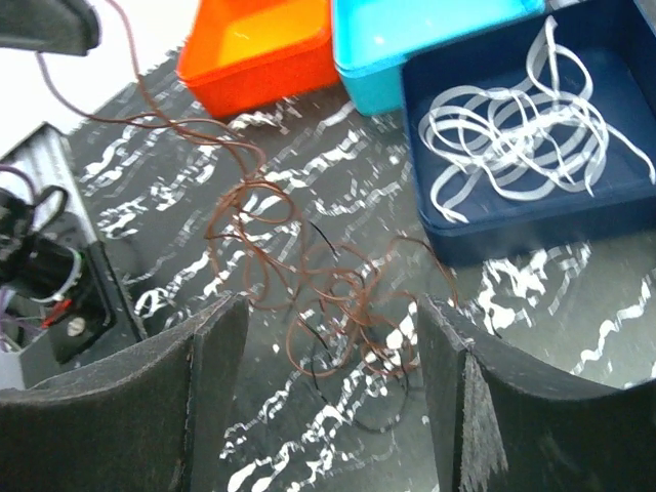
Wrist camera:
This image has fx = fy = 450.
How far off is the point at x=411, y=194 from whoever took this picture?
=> 15.1 in
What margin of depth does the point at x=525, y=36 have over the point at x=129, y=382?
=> 11.4 in
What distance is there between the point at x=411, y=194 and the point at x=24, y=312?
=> 17.6 in
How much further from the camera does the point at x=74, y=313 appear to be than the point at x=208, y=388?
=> 14.2 in
